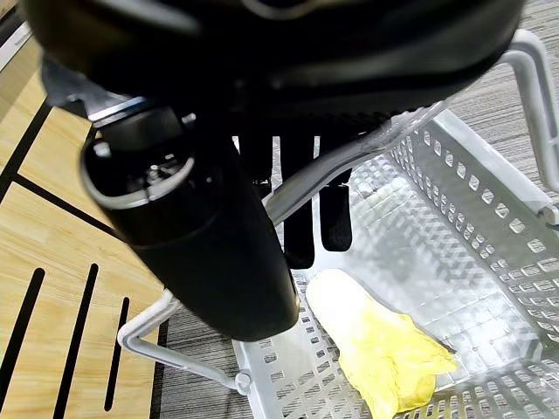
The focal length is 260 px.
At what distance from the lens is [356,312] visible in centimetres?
37.4

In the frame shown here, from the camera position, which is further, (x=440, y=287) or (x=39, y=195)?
(x=39, y=195)

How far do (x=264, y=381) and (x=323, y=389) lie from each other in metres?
0.089

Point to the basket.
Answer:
(490, 263)

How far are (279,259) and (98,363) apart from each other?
21.81 inches

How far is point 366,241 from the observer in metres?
0.412

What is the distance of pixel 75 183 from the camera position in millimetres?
529

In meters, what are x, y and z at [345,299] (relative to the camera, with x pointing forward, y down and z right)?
(0.388, 0.121, 0.098)

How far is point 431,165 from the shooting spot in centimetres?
28.8

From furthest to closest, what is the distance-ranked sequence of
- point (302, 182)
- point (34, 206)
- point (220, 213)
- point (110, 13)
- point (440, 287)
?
point (34, 206)
point (440, 287)
point (302, 182)
point (220, 213)
point (110, 13)

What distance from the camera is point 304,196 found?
95 mm

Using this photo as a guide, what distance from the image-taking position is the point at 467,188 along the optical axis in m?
0.243

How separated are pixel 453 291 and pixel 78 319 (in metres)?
0.582

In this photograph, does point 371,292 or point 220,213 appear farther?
point 371,292

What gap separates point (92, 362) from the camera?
45.6cm

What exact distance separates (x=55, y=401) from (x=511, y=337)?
60.2 centimetres

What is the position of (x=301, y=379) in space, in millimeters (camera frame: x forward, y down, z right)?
(283, 173, 24)

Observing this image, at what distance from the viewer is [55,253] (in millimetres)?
450
